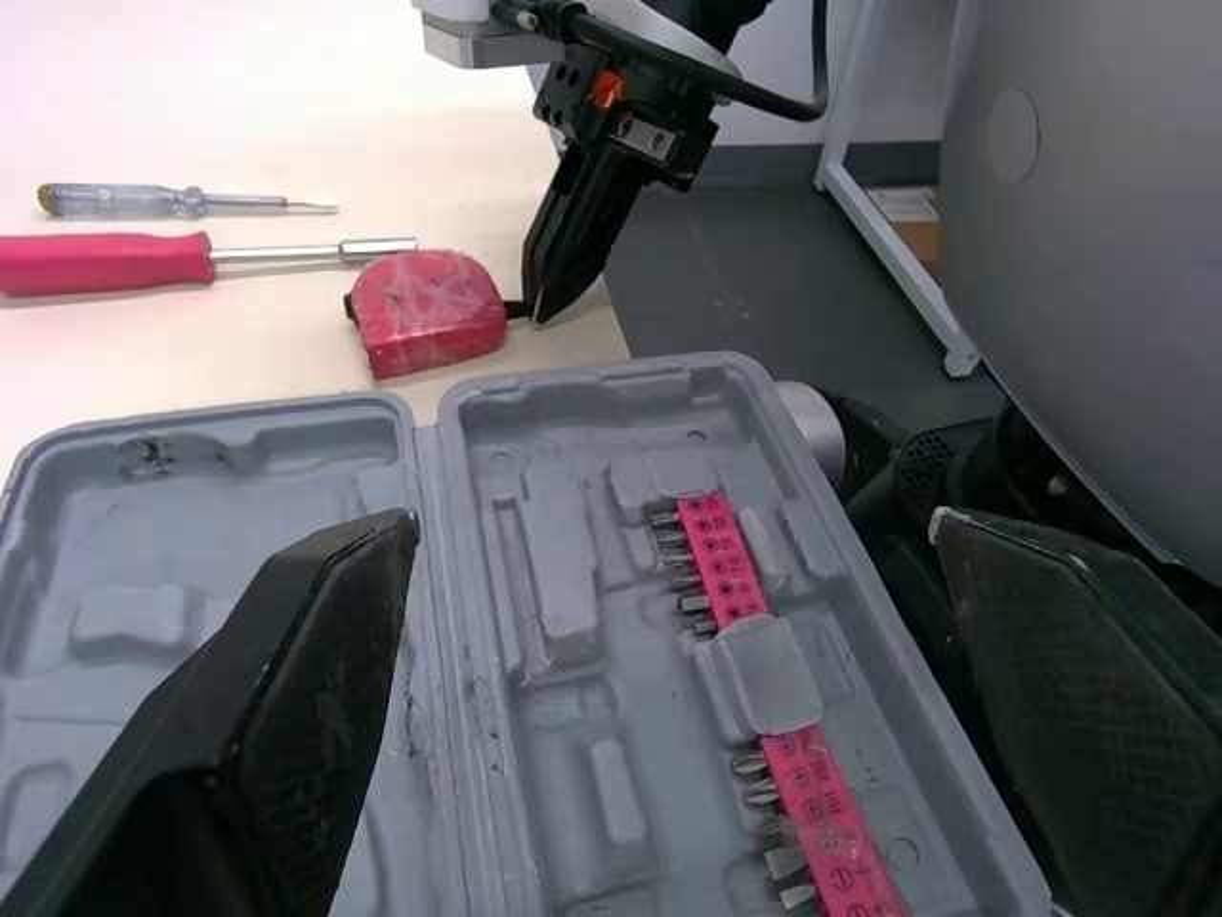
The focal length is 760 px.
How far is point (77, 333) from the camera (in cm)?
30.0
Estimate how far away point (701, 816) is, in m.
0.189
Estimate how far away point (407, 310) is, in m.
0.291
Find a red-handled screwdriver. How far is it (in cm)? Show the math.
Pixel: (41, 266)
Opposite edges: (207, 236), (209, 282)
Apparent span = √((209 − 207)² + (282 − 236)²) = 46 px
Physical span ≈ 1.9 cm
Distance = focal length × physical span / apparent span = 760 × 1.9 / 46 = 31.4 cm
